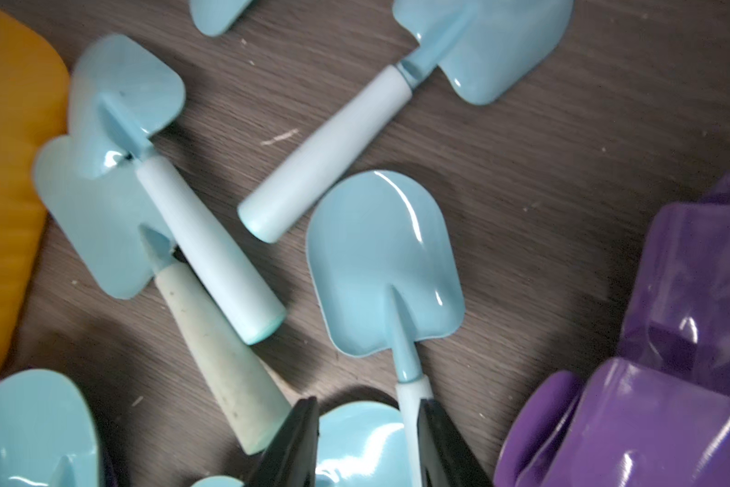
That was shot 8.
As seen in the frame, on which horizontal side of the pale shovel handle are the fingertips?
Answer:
right
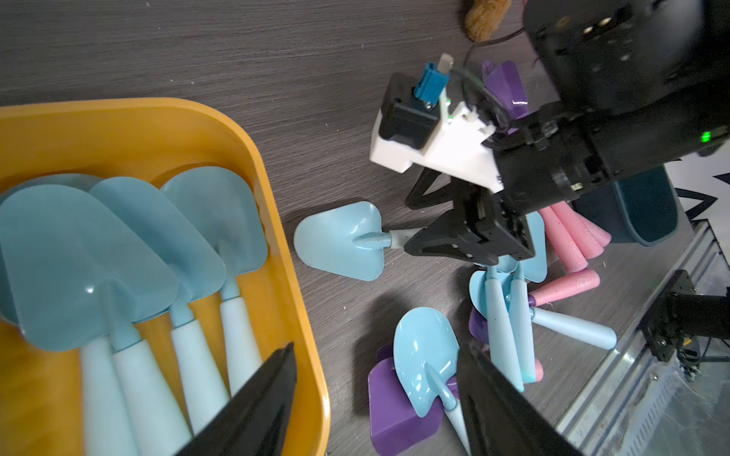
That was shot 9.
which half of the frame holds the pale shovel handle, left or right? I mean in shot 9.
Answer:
left
